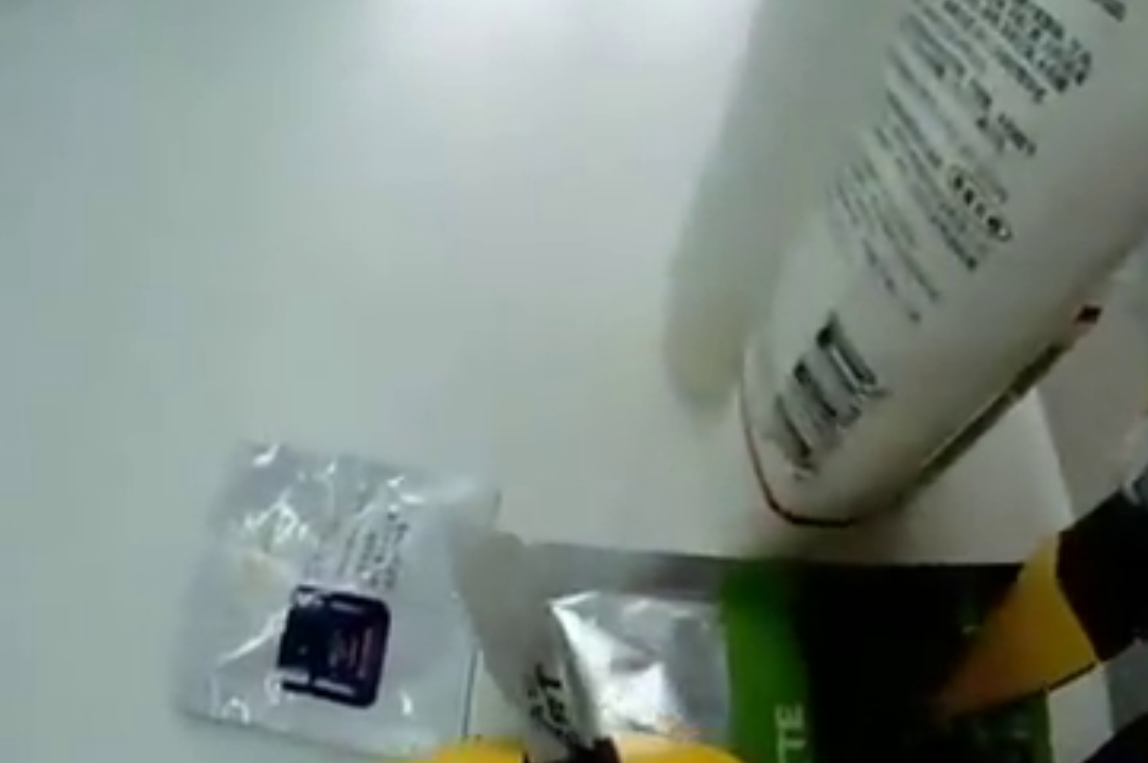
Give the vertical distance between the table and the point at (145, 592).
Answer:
Its height is 0.0 centimeters.
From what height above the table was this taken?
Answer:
It's 13.6 centimeters up.
